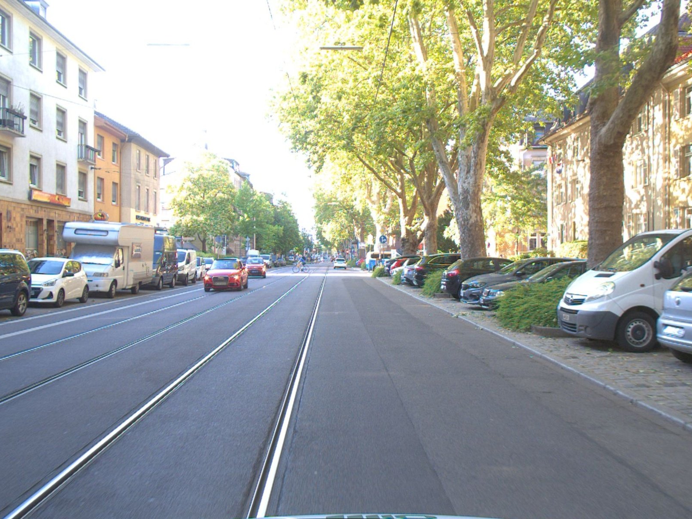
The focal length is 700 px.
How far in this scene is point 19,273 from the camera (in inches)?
742

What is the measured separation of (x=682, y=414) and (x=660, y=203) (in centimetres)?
3295

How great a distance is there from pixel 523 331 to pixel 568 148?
4014cm

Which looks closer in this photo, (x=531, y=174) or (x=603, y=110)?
(x=603, y=110)

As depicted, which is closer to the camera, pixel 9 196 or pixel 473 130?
pixel 473 130

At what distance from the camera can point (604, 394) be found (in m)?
8.43

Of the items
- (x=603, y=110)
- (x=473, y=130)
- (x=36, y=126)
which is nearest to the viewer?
(x=603, y=110)

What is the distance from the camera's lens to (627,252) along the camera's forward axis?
39.9ft

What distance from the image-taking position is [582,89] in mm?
13866

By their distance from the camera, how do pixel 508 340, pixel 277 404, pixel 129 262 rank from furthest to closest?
pixel 129 262
pixel 508 340
pixel 277 404

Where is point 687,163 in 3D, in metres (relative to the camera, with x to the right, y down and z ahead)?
(17.24, -4.62, 35.32)

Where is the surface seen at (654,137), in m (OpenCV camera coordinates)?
(16.59, -6.24, 37.59)

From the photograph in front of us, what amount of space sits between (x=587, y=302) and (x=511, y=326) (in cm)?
350

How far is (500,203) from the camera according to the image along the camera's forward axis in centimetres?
6376

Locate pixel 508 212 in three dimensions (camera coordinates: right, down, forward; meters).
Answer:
(16.51, -4.55, 70.91)

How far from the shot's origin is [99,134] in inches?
1862

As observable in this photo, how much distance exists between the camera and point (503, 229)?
71.4 m

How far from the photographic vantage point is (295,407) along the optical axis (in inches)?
281

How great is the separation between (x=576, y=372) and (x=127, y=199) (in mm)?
47113

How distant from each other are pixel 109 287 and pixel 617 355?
834 inches

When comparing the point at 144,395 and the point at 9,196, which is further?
the point at 9,196

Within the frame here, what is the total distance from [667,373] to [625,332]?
210cm

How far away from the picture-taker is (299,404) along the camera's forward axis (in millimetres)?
7314
